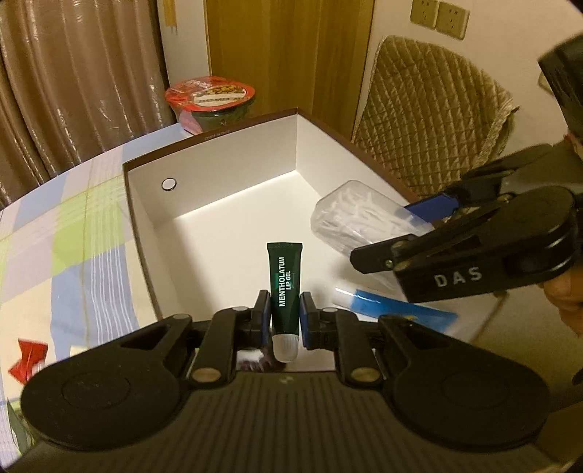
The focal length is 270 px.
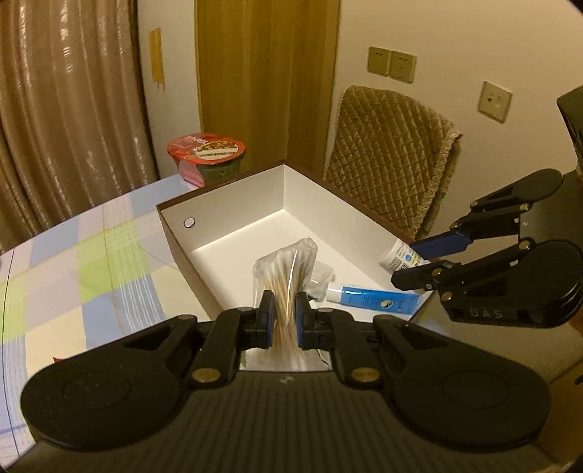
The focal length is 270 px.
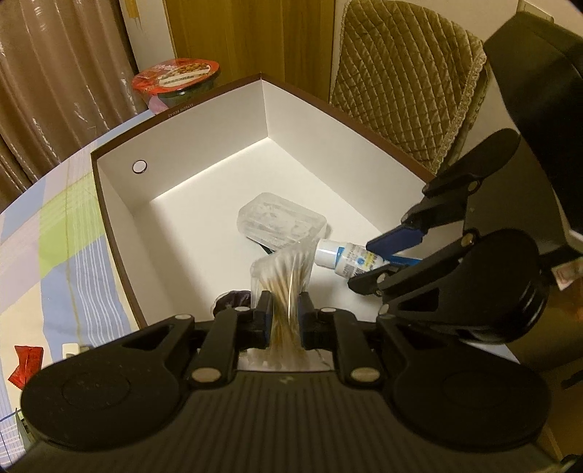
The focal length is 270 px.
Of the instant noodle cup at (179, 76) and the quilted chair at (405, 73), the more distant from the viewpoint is the quilted chair.
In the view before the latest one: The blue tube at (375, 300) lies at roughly 36.0 centimetres from the camera.
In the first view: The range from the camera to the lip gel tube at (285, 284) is 15.5 centimetres.
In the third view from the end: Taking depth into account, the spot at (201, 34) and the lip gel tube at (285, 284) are 61.7 centimetres apart.
